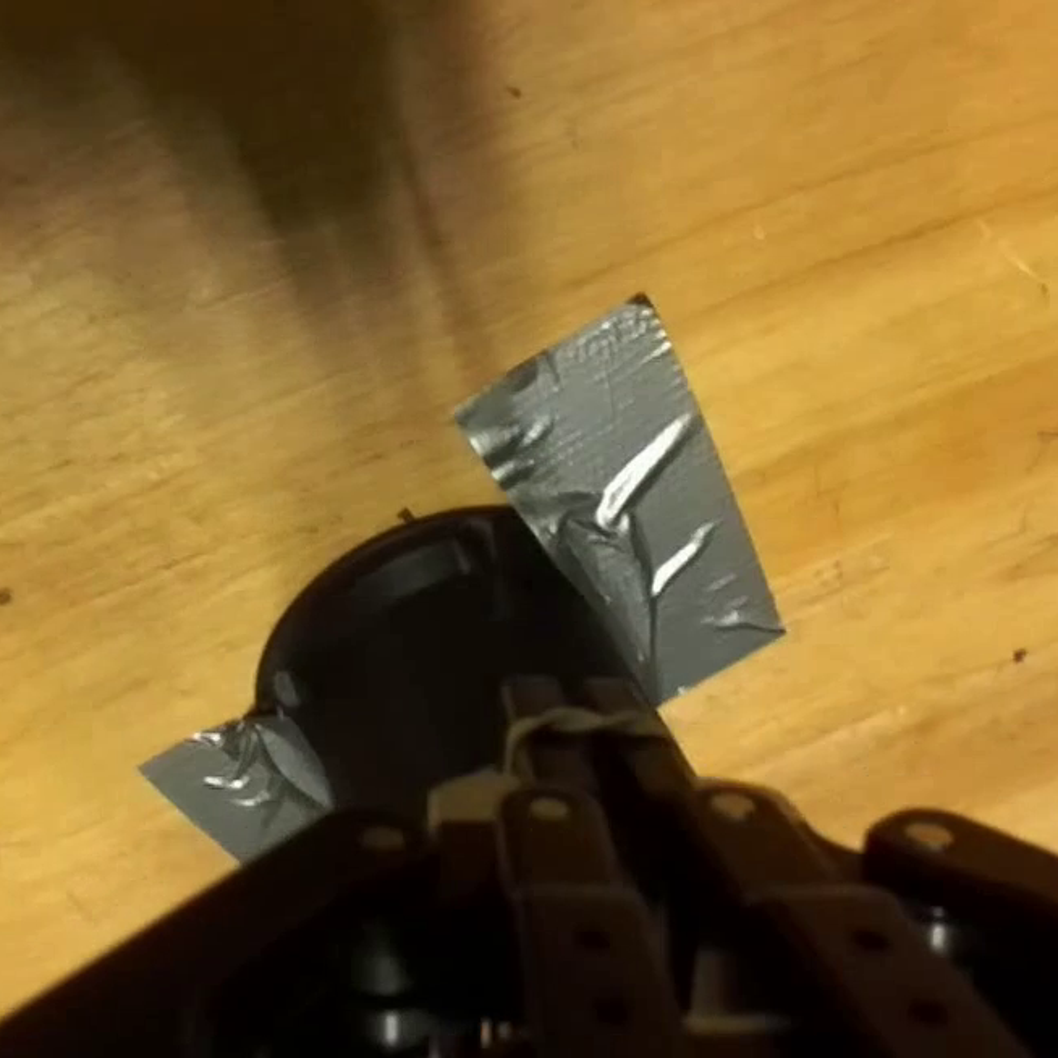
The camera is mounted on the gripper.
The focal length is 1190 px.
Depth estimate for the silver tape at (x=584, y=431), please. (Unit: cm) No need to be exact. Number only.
27

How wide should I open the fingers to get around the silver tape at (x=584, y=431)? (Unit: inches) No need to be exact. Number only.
2

